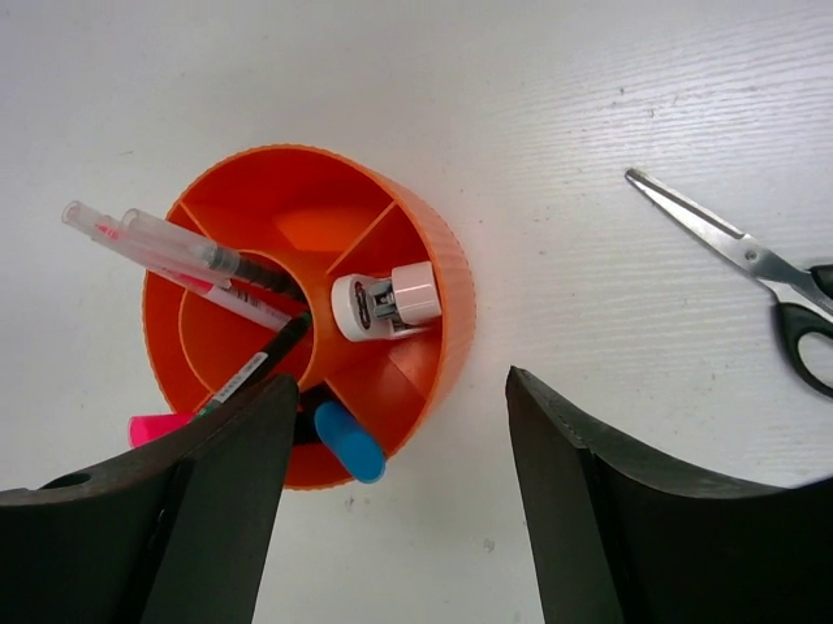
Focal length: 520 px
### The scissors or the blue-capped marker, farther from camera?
Probably the scissors.

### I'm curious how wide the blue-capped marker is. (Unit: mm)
About 15 millimetres.

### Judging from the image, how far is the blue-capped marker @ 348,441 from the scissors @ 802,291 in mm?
It's about 222 millimetres.

